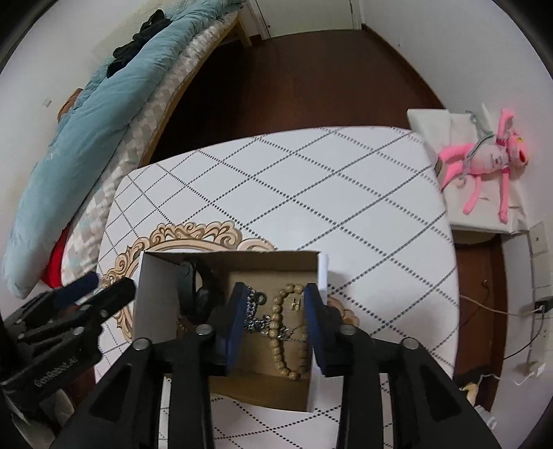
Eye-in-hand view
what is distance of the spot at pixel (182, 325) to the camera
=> The depth is 220 millimeters.
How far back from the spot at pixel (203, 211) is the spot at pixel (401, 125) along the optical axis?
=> That's about 458 millimeters.
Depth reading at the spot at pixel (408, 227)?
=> The depth is 192 millimeters.
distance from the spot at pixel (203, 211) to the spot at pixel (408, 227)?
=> About 245 millimeters.
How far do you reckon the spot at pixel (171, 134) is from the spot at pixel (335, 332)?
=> Around 1343 millimeters, point to point.
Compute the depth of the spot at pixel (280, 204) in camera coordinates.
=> 239 millimeters from the camera.
